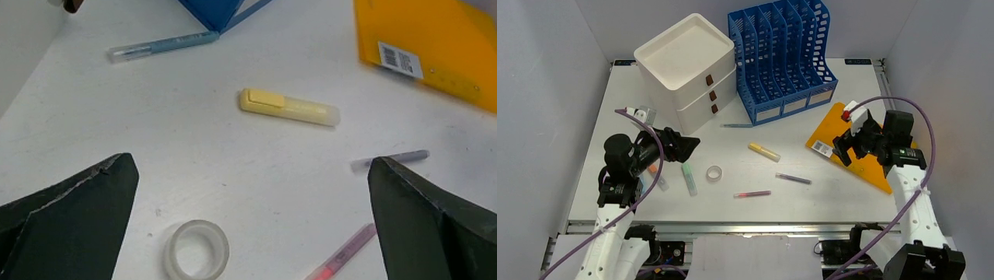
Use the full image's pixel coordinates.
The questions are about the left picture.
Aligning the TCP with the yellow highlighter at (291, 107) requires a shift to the right.
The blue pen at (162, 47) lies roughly 30.7 cm from the fingertips.
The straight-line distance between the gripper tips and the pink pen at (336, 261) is 29.1 cm.
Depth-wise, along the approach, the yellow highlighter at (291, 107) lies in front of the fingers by 21.4 cm.
